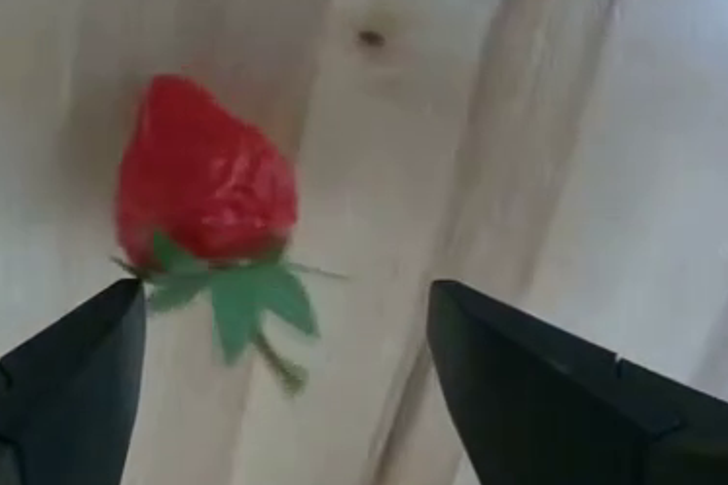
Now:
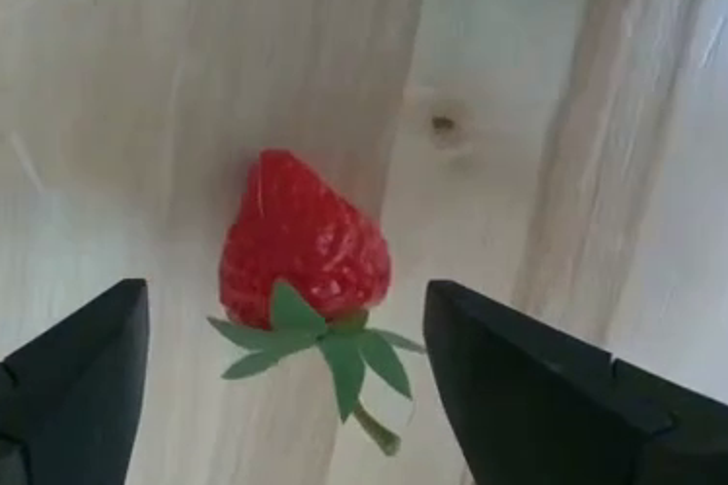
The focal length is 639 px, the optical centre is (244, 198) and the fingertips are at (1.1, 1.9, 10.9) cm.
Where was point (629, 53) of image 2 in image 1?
out of view
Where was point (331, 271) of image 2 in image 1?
[224, 198]
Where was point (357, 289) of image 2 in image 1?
[254, 215]
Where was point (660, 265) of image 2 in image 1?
[590, 196]
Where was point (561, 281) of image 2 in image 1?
[491, 209]
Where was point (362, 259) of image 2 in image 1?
[257, 183]
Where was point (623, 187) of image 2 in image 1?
[557, 114]
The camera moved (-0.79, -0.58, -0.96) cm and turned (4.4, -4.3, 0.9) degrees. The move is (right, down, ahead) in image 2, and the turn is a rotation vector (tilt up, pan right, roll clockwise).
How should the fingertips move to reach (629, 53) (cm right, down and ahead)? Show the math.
In image 1: out of view, so can't triangulate
Estimated depth ≈ 12.4 cm
Right of the camera = (x - centre x) * depth / focal length = (629 - 244) * 12.4 / 639 = 7.5 cm
Down from the camera = (y - centre y) * depth / focal length = (53 - 198) * 12.4 / 639 = -2.8 cm
Offset = (right, down, depth) - fingertips = (7.5, -2.8, 12.4) - (1.1, 1.9, 10.9) = (6.4, -4.7, 1.5) cm
Would the fingertips close on that exact spot? no
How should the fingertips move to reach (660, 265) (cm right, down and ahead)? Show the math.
In image 1: (590, 196)
Lens distortion: small
Without the rotation = (590, 196) rotated by (-4.4, 4.3, -0.9) degrees = (656, 240)
Parallax in y = 240 - 265 = -25 px
Pixels from centre = 240 - 198 = 42 px
Depth = (focal length * move down - pixels from centre * move ahead) / parallax = (639 * (-0.58) - 42 * (-0.96)) / (-25) = (-370.62 - (-40.32)) / (-25) = -330.3 / (-25) = 13.2 cm
Right of the camera = (x - centre x) * depth / focal length = (660 - 244) * 13.2 / 639 = 8.6 cm
Down from the camera = (y - centre y) * depth / focal length = (265 - 198) * 13.2 / 639 = 1.4 cm
Offset = (right, down, depth) - fingertips = (8.6, 1.4, 13.2) - (1.1, 1.9, 10.9) = (7.5, -0.5, 2.3) cm
Would the fingertips close on that exact spot? no
